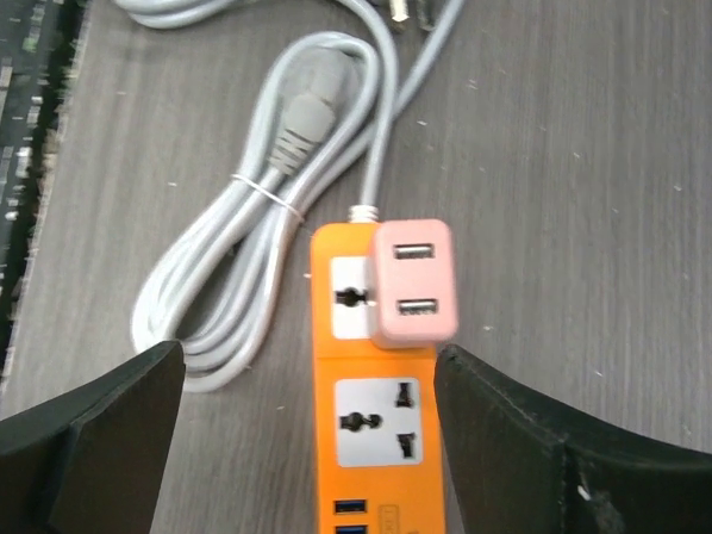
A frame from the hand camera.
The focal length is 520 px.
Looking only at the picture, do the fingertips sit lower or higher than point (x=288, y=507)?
Higher.
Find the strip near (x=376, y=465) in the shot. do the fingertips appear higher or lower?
Higher.
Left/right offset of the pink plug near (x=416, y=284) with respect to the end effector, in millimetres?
35 mm right.
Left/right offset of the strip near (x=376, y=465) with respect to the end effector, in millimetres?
27 mm right.
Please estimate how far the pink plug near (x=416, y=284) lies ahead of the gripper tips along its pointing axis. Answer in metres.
Approx. 0.025 m.
